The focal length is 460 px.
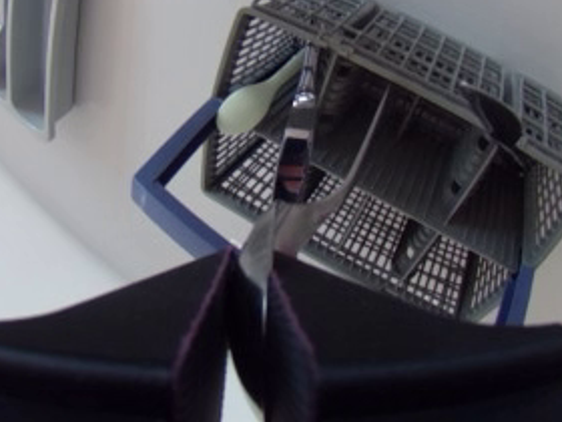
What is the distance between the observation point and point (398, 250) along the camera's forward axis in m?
0.322

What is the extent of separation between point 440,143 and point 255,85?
0.139m

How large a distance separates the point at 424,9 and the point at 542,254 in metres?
0.187

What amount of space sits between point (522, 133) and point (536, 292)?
0.830 ft

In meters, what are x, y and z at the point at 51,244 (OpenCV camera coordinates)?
(-0.406, 0.070, 0.740)

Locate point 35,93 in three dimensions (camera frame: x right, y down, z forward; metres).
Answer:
(-0.332, -0.150, 0.535)

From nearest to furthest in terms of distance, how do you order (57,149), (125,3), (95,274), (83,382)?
(83,382) → (125,3) → (57,149) → (95,274)

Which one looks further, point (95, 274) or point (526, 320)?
point (95, 274)

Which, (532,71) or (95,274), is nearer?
(532,71)

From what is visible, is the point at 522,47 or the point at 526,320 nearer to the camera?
the point at 522,47

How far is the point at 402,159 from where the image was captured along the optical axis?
0.289 m

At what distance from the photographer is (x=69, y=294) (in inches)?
27.62

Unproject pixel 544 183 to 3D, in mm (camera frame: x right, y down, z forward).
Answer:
(173, -11, 263)

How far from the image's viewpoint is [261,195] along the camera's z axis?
13.58 inches

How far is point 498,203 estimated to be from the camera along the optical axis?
0.281 m

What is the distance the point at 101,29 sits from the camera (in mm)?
443

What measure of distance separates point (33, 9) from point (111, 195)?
282mm

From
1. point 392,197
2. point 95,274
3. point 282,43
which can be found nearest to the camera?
point 392,197

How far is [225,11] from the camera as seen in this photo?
14.41 inches

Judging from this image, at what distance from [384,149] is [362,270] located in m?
0.085

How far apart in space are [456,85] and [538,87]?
0.273 feet

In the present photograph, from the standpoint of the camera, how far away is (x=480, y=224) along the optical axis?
0.267 meters

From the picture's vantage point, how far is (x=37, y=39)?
48.0 centimetres
